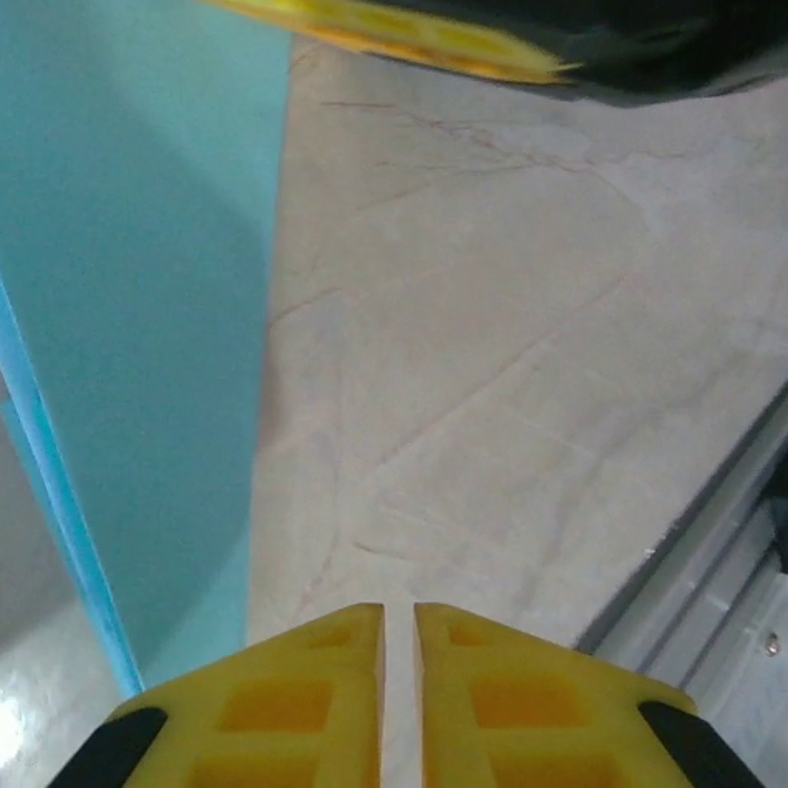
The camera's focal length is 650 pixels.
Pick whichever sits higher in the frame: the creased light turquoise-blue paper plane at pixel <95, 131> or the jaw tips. The creased light turquoise-blue paper plane at pixel <95, 131>
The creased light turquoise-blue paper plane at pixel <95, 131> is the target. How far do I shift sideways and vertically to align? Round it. Left: 5 cm, then up: 6 cm
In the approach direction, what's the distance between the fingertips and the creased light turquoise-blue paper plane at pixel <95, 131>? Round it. 4 cm
